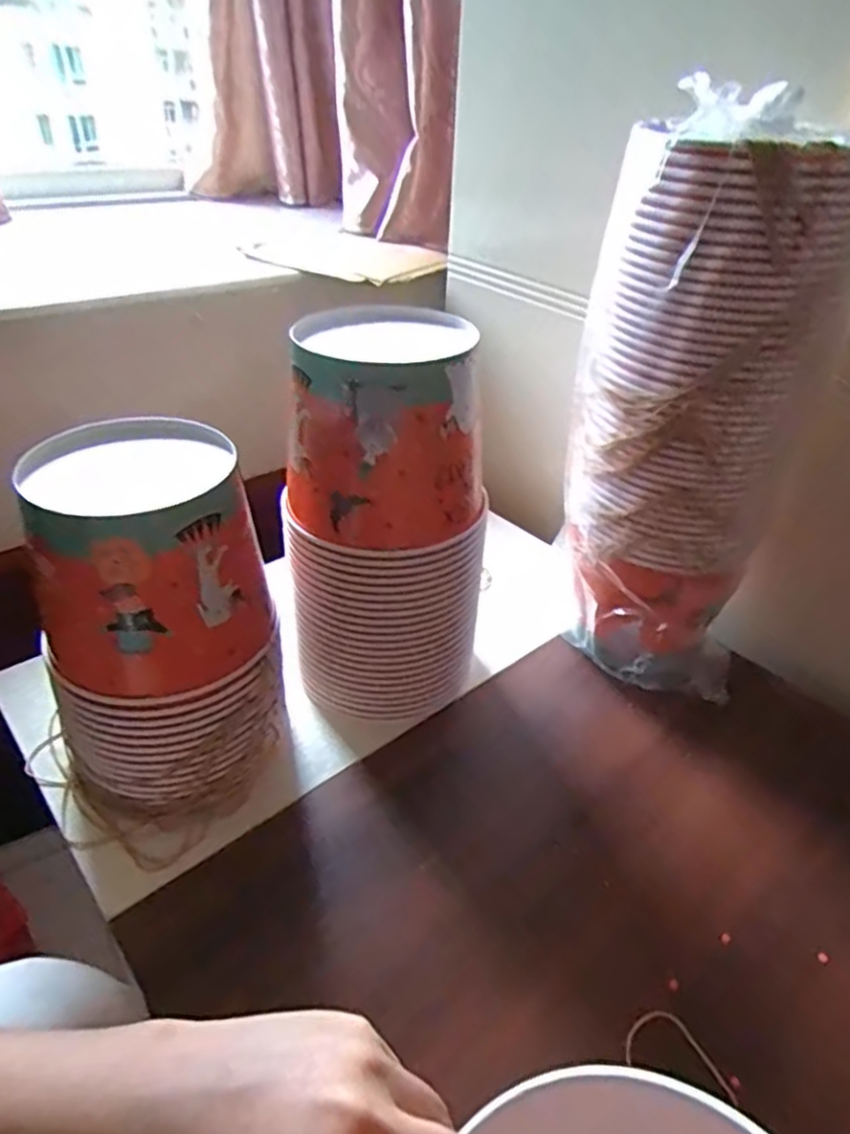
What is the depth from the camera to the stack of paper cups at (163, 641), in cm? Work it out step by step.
Opposite edges: (99, 421), (174, 863)
True span across the view ≈ 31.2 cm
Apparent span = √((174 - 99)² + (863 - 421)²) = 448 px
Focal length ≈ 690 px
Distance = focal length · true span / apparent span = 690 · 31.2 / 448 = 48.1 cm
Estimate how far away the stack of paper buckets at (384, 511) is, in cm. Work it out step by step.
Opposite edges: (384, 305), (384, 721)
True span across the view ≈ 33.1 cm
Apparent span = 721 - 305 = 416 px
Distance = focal length · true span / apparent span = 690 · 33.1 / 416 = 54.9 cm
